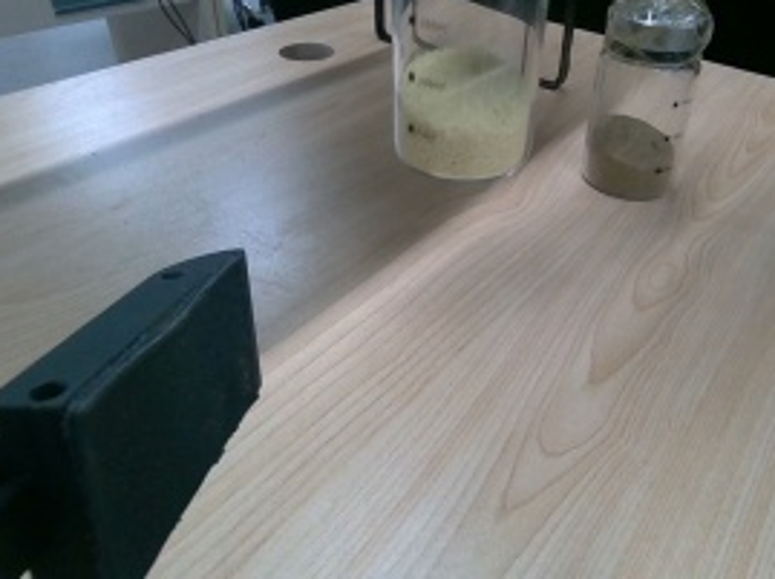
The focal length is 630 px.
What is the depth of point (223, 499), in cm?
26.4
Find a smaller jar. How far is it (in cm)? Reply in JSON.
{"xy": [646, 90], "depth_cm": 46.6}
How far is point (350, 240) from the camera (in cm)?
43.1
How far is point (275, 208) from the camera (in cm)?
45.7
